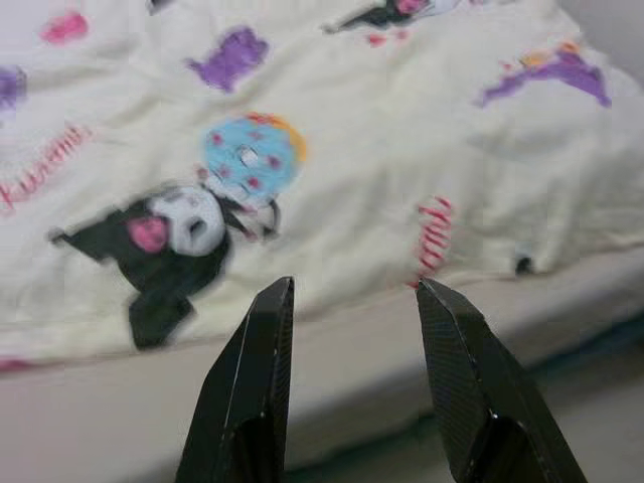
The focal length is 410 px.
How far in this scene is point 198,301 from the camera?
0.422 metres

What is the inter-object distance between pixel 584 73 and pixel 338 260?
0.989 feet

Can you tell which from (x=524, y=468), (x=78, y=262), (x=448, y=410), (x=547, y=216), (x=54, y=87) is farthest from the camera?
(x=54, y=87)

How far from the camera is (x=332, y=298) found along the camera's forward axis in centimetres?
40.3

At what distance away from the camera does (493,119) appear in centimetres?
40.1

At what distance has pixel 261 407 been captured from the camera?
68 mm

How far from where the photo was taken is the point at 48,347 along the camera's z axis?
42.4 cm

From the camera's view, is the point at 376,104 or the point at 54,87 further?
the point at 54,87

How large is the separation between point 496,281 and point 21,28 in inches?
30.57

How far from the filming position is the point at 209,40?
577 mm

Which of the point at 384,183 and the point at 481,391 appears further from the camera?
the point at 384,183

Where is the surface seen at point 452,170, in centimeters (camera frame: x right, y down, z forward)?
(12.2, -6.8, 39.4)

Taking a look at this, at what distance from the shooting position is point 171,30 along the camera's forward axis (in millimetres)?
594

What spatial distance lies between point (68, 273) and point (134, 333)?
10.0cm

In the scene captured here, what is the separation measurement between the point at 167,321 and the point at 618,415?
0.811 meters

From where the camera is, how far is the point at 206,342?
0.416 metres

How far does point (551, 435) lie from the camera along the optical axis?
0.064 meters

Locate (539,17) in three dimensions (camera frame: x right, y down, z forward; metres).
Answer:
(0.245, -0.256, 0.470)

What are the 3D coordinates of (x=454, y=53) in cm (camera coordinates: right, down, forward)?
(15.0, -21.7, 47.5)

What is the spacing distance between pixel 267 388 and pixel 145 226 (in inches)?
16.30

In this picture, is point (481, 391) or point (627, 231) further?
point (627, 231)

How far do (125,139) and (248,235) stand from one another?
225 mm

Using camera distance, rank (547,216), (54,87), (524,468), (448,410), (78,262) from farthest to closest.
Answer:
(54,87), (78,262), (547,216), (448,410), (524,468)
